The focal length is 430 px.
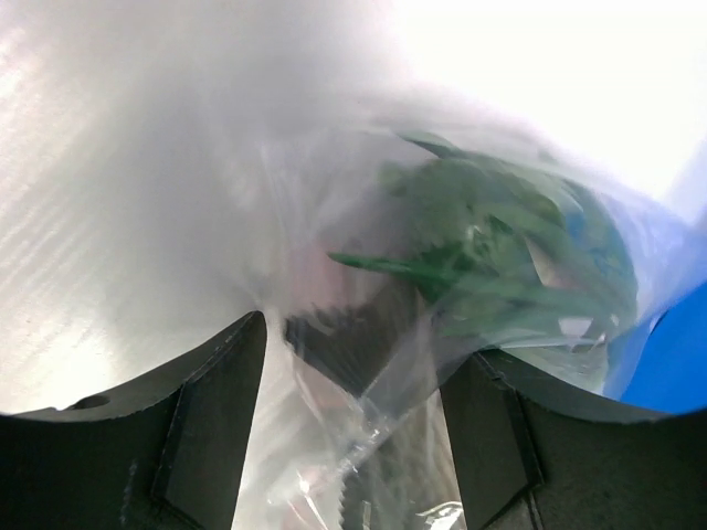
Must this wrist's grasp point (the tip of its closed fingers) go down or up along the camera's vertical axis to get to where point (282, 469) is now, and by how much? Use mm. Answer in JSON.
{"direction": "down", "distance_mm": 64}

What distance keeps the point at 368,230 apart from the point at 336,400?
6.6cm

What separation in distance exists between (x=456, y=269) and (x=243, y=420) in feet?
0.264

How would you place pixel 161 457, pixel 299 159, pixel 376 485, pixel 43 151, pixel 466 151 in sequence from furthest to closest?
1. pixel 376 485
2. pixel 466 151
3. pixel 299 159
4. pixel 43 151
5. pixel 161 457

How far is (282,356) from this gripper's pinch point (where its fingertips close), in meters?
0.027

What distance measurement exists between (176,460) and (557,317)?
14.0cm

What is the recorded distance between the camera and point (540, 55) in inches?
6.31

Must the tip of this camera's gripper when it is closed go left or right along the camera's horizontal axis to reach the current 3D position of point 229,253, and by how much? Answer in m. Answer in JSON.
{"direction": "left", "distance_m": 0.037}

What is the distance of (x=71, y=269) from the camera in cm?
11.5

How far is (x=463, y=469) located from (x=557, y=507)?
1.88 inches

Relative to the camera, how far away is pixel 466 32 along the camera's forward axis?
0.465ft

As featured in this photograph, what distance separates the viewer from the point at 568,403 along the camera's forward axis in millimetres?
75

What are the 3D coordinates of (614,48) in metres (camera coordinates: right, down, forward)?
(0.108, -0.092, 0.177)

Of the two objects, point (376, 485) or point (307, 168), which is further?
point (376, 485)

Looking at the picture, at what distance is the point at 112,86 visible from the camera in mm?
103

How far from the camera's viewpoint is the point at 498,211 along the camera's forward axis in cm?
15.0

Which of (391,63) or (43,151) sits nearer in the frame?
(43,151)

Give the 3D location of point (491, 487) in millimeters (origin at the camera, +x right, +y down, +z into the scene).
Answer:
(28, 46, 89)

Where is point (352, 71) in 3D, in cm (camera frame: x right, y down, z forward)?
(-0.1, -6.0, 12.9)

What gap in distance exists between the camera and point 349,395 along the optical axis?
0.161 meters

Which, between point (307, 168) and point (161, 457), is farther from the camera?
point (307, 168)

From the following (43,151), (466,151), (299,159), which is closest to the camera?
(43,151)

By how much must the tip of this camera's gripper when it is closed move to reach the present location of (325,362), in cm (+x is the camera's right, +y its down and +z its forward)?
(-0.9, 1.4, 0.5)

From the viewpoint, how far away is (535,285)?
156 mm

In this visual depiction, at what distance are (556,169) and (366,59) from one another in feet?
0.344

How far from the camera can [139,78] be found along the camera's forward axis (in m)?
0.105

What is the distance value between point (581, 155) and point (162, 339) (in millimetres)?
189
